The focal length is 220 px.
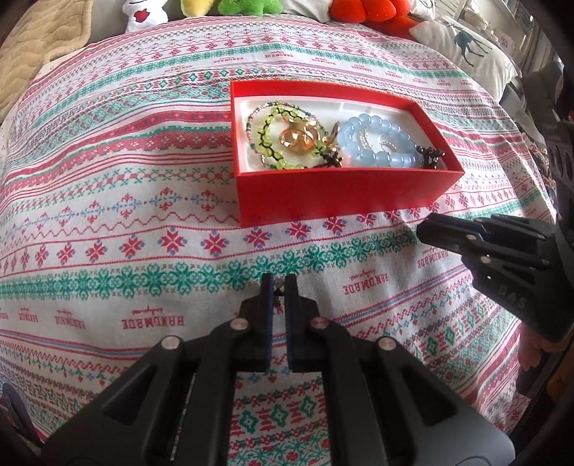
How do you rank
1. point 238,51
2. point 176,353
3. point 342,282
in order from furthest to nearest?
point 238,51 → point 342,282 → point 176,353

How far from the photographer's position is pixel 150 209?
0.423ft

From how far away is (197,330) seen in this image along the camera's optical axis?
0.345 feet

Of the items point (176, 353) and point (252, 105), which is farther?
point (252, 105)

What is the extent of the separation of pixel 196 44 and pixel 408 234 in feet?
1.216

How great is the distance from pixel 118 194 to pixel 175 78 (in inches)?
6.27

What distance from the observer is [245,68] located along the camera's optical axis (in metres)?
0.207

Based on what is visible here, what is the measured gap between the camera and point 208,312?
4.41 inches

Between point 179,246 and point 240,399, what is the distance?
9.7cm

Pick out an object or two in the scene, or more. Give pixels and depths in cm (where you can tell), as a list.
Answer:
- blue bead bracelet (362, 119)
- deer-print pillow (466, 47)
- green bead bracelet (272, 118)
- red box (344, 189): 12.4 cm

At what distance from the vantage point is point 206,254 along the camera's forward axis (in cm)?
13.3

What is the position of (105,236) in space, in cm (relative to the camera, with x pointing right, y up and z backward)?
(-11.3, -0.7, -11.2)

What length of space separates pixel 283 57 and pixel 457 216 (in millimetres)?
293

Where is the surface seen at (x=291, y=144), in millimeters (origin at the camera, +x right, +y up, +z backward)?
(9, 51, -133)

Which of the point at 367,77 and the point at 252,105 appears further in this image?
the point at 367,77

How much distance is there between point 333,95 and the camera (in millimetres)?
156

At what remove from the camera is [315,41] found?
26.9 cm

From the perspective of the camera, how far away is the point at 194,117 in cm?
17.6
